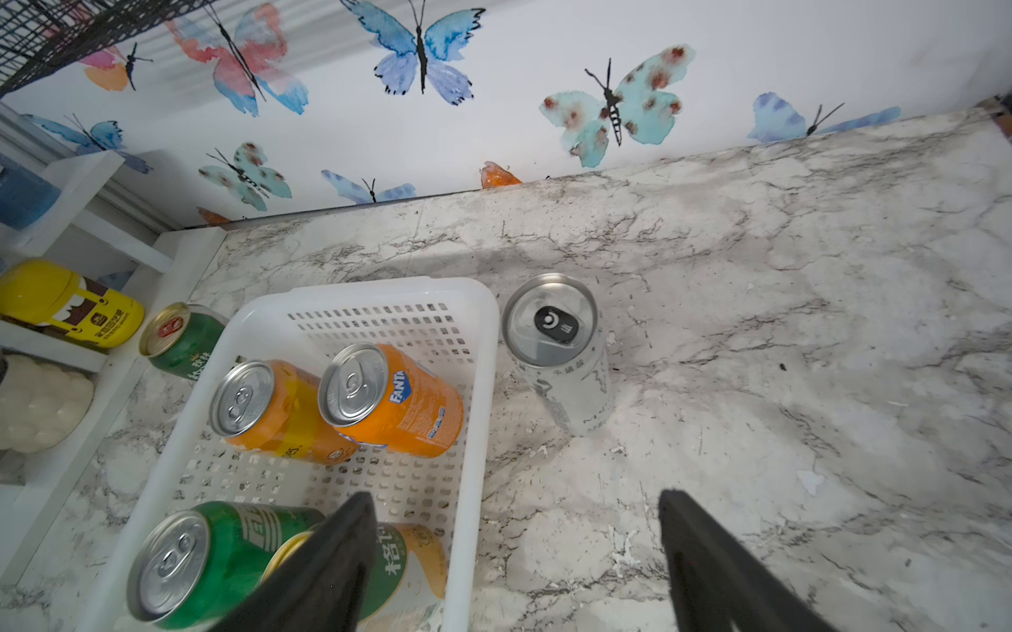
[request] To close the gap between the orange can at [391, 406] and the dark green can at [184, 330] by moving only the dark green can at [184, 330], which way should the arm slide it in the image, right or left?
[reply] right
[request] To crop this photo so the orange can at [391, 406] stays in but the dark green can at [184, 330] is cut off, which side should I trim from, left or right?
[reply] left
